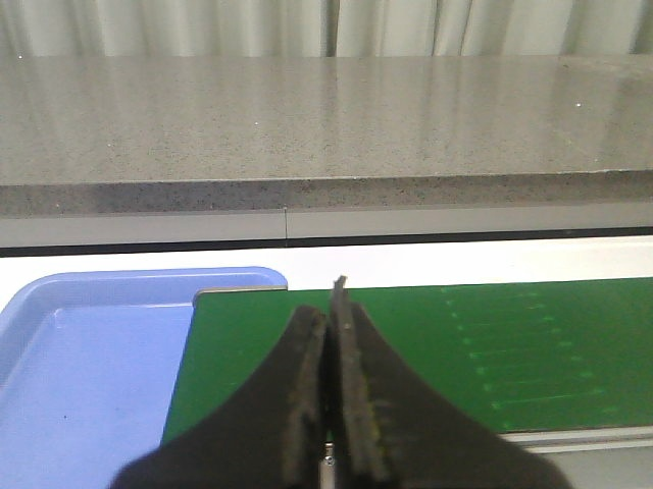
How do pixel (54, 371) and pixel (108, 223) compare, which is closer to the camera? pixel (54, 371)
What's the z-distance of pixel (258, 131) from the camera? I'd estimate 69.8cm.
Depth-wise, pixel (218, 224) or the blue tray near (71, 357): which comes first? The blue tray near (71, 357), by the look of it.
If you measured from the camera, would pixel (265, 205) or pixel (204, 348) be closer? The nearer one is pixel (204, 348).
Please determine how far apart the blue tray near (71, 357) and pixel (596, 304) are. My estimate is 45.6cm.
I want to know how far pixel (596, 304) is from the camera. That's 41.3cm.
